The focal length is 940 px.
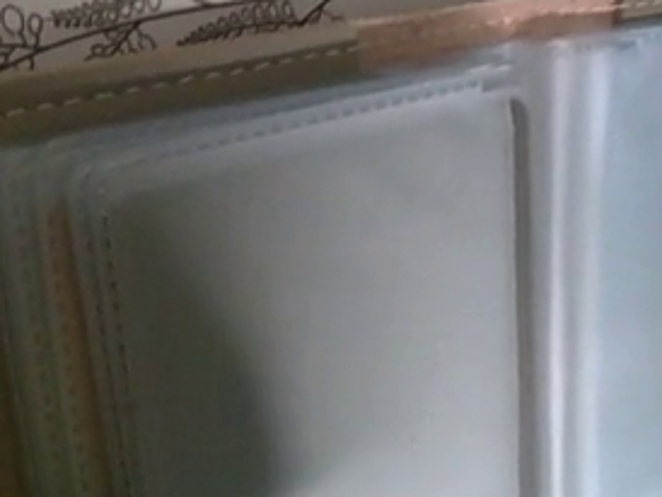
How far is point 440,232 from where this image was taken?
112 mm

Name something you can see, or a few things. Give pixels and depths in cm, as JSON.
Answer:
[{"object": "thin orange-tan strip", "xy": [498, 30], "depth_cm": 12.2}]

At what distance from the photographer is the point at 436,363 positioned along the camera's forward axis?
4.58 inches

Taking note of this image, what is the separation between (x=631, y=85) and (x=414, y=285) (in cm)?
4.3

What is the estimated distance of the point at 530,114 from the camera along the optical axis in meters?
0.118

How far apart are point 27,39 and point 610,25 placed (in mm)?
79

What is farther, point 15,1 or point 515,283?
point 515,283

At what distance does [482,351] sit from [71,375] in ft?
0.176

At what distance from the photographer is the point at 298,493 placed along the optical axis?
109 millimetres

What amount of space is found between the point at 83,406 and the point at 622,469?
0.293 feet

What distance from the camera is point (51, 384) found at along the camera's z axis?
0.303 ft

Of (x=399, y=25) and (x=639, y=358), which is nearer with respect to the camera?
(x=399, y=25)

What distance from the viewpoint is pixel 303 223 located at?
0.328 ft

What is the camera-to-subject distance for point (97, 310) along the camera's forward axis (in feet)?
0.296

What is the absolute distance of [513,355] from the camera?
12.6cm

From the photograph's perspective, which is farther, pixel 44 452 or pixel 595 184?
pixel 595 184

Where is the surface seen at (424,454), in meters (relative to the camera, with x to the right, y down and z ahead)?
(0.011, 0.026, 0.119)

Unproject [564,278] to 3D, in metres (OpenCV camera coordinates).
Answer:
(0.031, 0.004, 0.128)
